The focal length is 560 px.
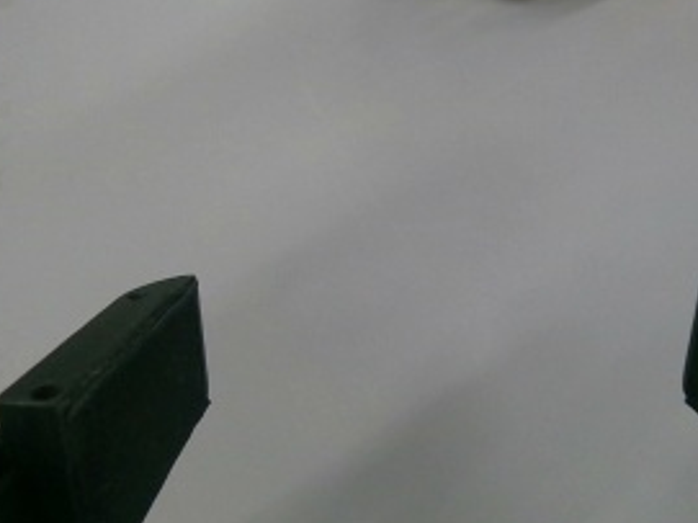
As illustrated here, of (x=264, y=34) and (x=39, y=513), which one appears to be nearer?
(x=39, y=513)

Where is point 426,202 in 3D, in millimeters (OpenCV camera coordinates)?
(27, -20, 190)

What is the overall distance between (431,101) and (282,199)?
0.071 metres

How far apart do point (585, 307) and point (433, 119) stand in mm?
94

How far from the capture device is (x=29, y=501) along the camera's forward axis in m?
0.065

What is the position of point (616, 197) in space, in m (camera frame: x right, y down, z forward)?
(0.087, -0.021, 0.177)

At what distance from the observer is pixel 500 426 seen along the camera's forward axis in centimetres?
14.3

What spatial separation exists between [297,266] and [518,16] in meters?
0.151

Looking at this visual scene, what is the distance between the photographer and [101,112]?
25.3 centimetres

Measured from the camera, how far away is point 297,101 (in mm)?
233

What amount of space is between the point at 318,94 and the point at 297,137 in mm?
26

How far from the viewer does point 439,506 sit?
0.444 feet

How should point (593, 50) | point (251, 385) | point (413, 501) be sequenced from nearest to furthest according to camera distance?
1. point (413, 501)
2. point (251, 385)
3. point (593, 50)

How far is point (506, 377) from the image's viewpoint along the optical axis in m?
0.150

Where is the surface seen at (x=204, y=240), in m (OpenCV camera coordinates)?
(-0.050, -0.007, 0.199)

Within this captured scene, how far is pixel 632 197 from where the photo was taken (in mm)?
176

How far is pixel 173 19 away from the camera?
28.6 centimetres

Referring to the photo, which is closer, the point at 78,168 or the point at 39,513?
the point at 39,513

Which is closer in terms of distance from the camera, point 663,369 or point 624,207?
point 663,369

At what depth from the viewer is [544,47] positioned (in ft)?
0.737

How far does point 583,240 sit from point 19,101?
255 millimetres

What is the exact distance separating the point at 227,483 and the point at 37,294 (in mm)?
102

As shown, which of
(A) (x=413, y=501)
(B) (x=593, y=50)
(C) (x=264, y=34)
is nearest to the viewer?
(A) (x=413, y=501)
